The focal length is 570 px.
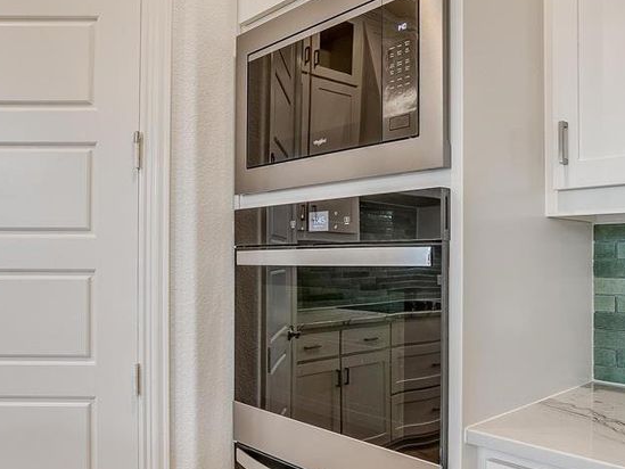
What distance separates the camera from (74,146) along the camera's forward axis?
65.1 inches

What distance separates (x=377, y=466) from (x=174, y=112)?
1.09m

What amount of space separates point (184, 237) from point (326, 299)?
1.63ft

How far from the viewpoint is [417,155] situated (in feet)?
3.79

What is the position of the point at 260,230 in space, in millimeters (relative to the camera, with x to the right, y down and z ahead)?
(-140, -9, 1564)

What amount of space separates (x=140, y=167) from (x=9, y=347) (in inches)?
24.2

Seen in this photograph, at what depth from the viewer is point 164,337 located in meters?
1.60

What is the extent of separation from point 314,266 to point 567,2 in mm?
866

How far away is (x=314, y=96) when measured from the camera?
1.42 meters

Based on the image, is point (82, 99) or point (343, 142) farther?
point (82, 99)

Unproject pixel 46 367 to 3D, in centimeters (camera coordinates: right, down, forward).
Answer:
(-74, 37, 161)

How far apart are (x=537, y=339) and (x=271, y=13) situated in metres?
1.12

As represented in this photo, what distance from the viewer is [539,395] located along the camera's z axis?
4.32 ft

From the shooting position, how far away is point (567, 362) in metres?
1.43

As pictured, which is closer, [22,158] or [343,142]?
[343,142]

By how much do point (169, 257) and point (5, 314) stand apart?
0.47 m

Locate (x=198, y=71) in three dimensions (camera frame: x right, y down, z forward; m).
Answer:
(-0.32, -0.46, 1.65)

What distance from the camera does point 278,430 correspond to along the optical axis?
147 cm

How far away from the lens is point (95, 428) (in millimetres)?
1599

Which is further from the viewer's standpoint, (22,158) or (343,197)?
(22,158)

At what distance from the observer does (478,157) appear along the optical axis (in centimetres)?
115
